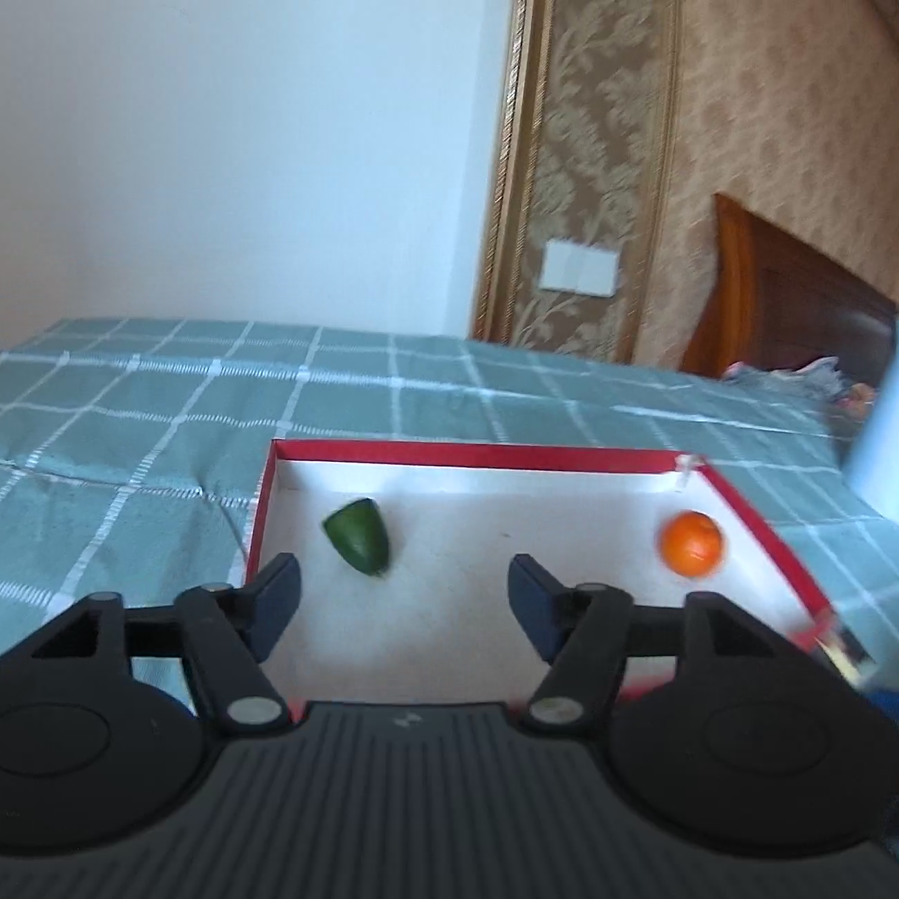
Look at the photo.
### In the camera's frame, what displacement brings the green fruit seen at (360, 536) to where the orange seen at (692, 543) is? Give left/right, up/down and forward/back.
right by 7.8 inches; down by 0.6 inches; forward by 0.6 inches

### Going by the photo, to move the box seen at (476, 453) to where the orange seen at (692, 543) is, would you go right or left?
right

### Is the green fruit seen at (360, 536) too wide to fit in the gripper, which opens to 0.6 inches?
yes

